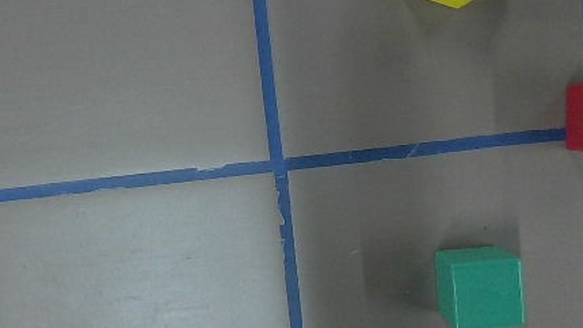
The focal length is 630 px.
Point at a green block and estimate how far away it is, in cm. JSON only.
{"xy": [479, 279], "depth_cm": 43.4}
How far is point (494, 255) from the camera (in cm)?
45.0
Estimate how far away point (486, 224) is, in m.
0.482
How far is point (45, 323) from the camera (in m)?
0.495
